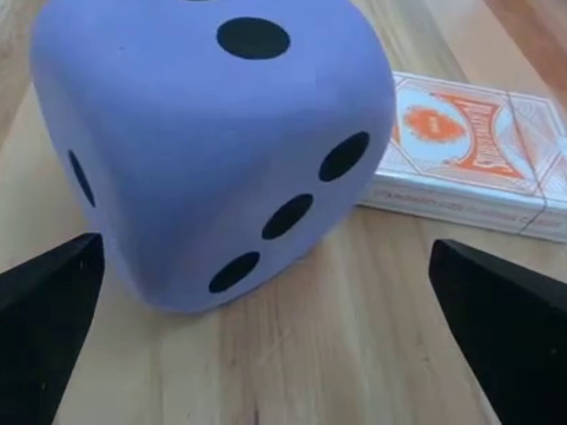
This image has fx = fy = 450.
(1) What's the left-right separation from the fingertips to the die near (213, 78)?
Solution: 13 mm left
